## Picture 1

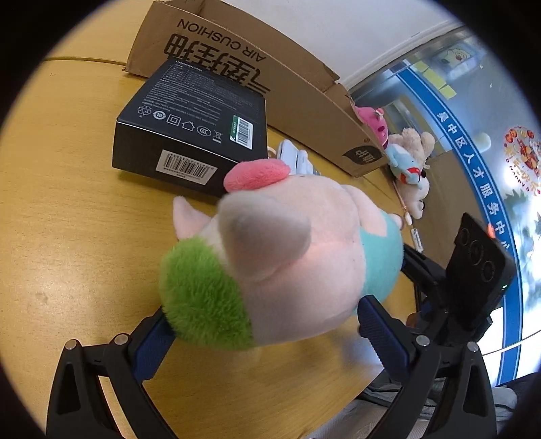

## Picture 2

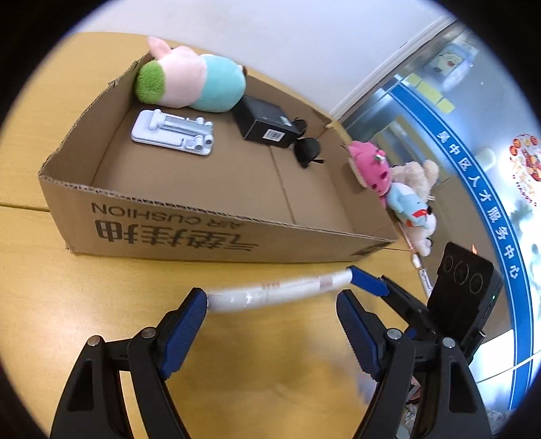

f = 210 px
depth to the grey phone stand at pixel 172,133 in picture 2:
0.215m.
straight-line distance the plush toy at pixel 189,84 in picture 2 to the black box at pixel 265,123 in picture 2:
0.140m.
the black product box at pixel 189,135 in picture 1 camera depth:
0.098m.
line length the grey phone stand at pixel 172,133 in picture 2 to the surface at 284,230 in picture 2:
0.189m.
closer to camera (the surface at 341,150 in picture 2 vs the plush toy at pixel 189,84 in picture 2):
The plush toy at pixel 189,84 in picture 2.
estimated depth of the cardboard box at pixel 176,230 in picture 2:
0.124m.
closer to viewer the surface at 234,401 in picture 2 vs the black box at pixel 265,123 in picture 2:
The surface at 234,401 in picture 2.
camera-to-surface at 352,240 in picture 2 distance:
0.221m.
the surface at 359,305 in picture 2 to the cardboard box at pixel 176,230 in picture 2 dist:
0.116m.
